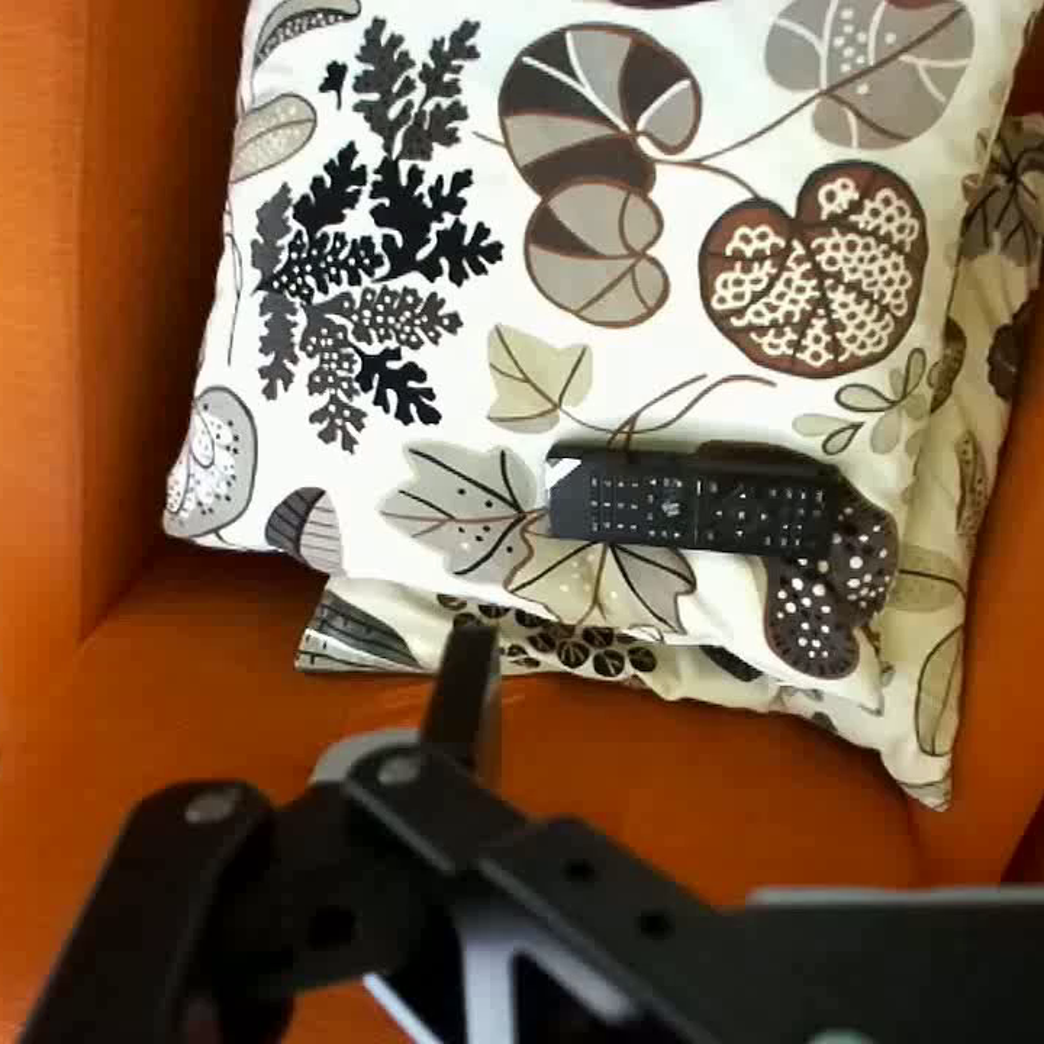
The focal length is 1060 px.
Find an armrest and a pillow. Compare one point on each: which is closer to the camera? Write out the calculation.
Armrest: pixel (18, 363), depth ≈ 61.2 cm
Pillow: pixel (596, 328), depth ≈ 55.1 cm
Comparison: 55.1 < 61.2
Answer: pillow
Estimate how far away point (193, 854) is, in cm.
10.1
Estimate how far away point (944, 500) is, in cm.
62.8
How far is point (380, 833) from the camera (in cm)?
11.0
